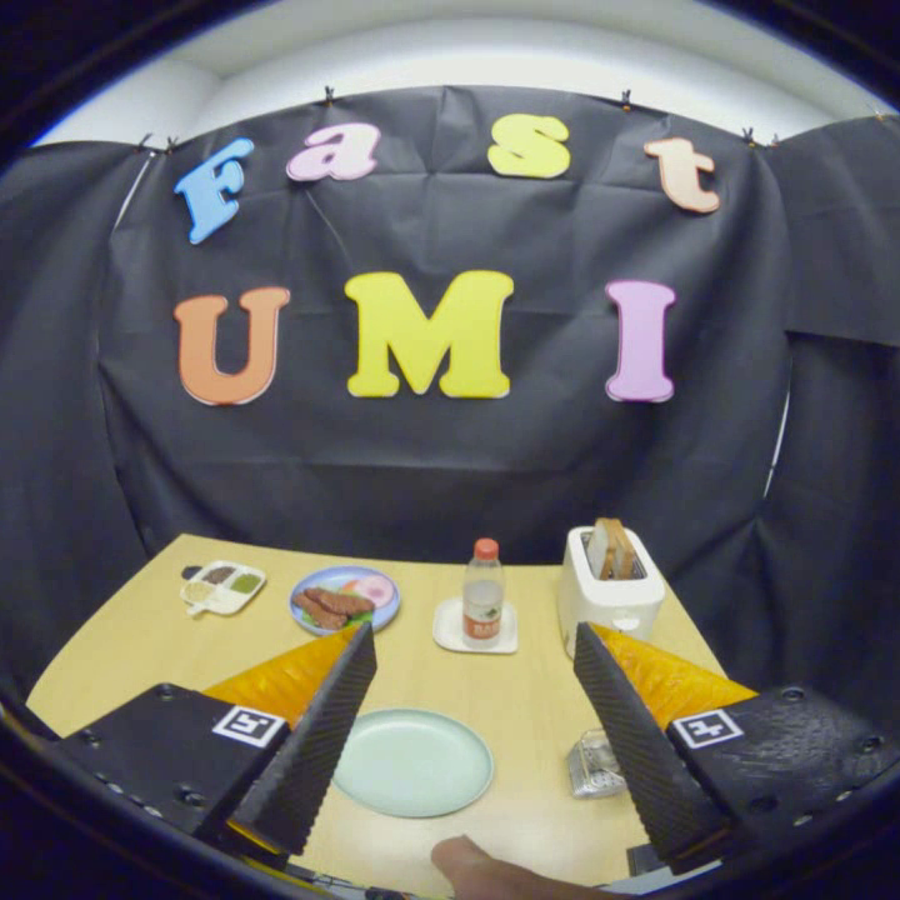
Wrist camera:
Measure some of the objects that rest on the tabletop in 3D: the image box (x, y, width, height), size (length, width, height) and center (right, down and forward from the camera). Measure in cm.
- white toaster: [558, 526, 108, 132], [19.5, 11.8, 18.0], [22.8, 27.1, 55.1] cm

